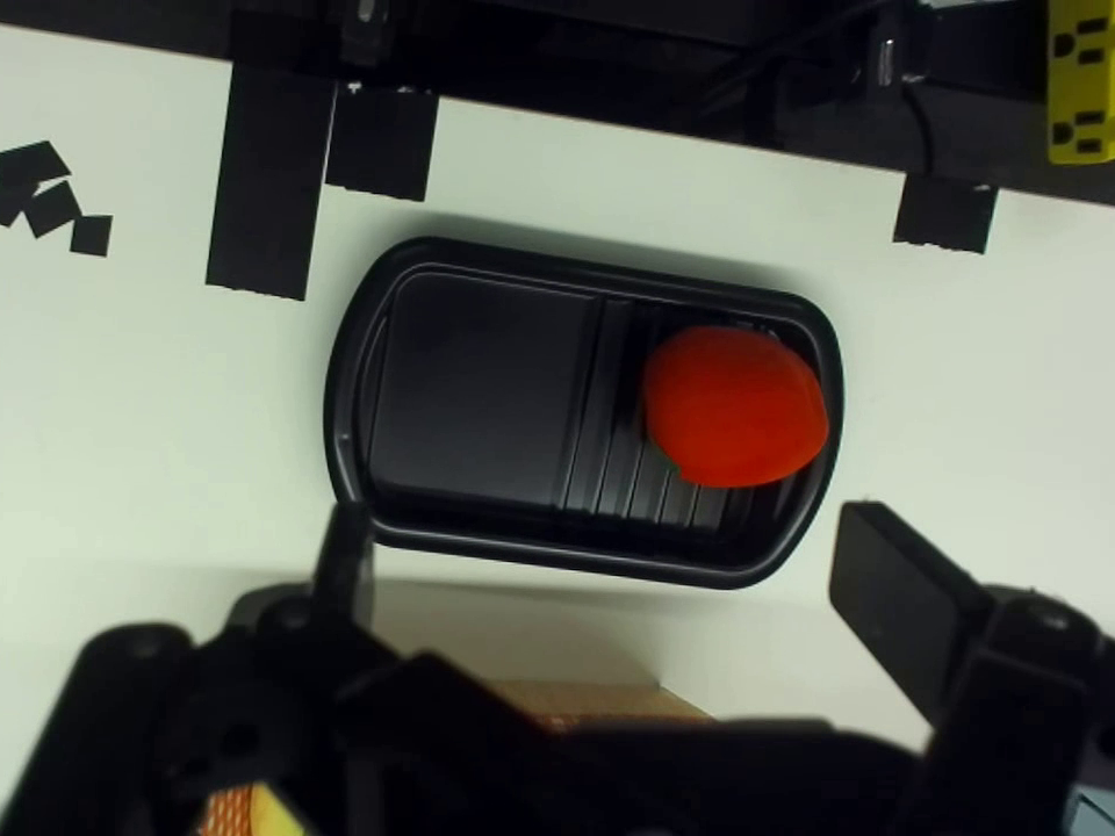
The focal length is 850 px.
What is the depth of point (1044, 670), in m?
0.097
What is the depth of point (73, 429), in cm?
44.7
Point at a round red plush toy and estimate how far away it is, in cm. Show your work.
Position in the image: (733, 396)
Opposite edges: (645, 406), (825, 406)
Size in pixels = 825 - 645 = 180 px
Physical size ≈ 7.9 cm
Distance = focal length × physical size / size in pixels = 850 × 7.9 / 180 = 37.3 cm
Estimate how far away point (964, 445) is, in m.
0.469
